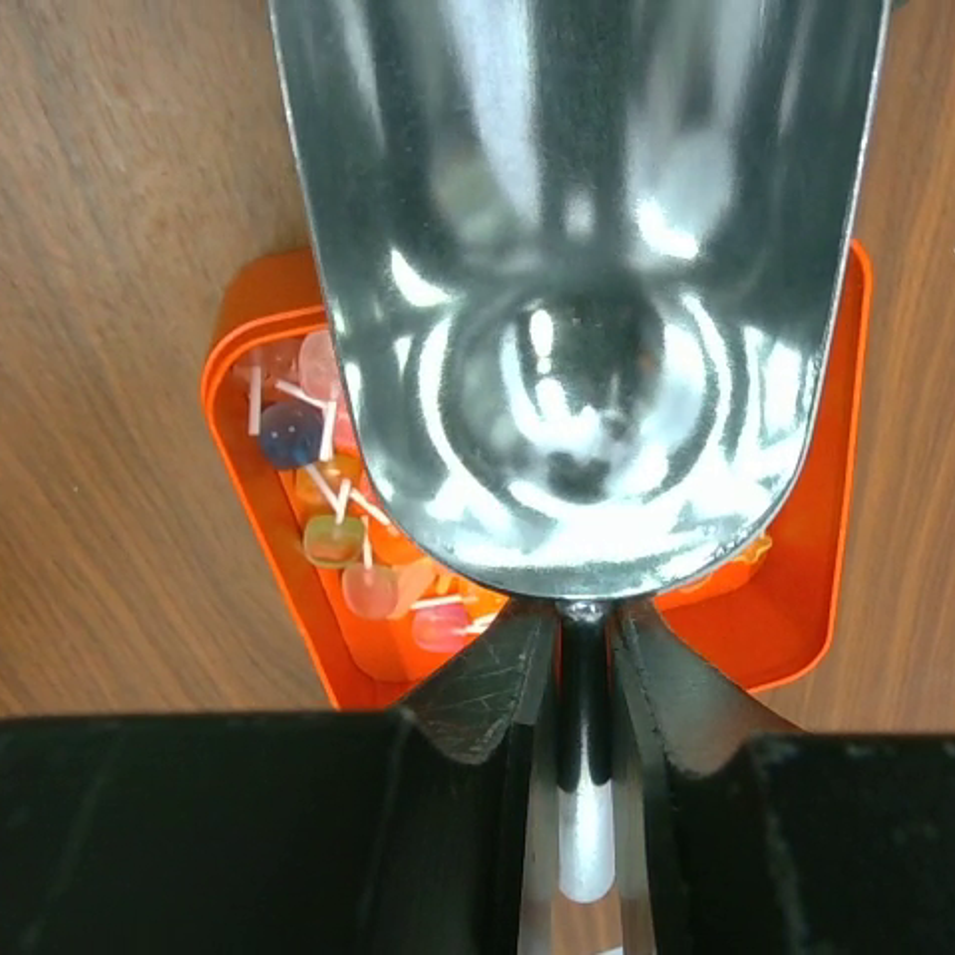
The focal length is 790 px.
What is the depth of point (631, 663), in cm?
9.5
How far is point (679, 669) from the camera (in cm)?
9.2
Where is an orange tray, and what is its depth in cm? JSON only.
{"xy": [763, 631], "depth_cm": 33.2}
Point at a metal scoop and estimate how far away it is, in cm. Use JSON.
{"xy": [581, 207], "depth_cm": 7.9}
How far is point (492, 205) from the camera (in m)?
0.079
